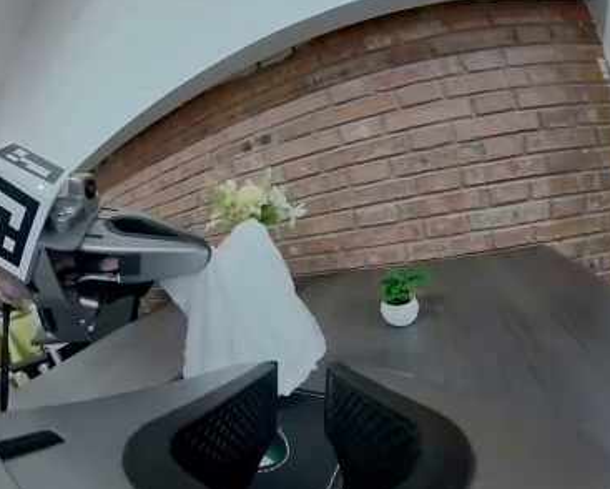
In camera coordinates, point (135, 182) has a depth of 37.7 inches.
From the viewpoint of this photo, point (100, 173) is 40.9 inches away.
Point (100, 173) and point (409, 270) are 56.4 inches apart.
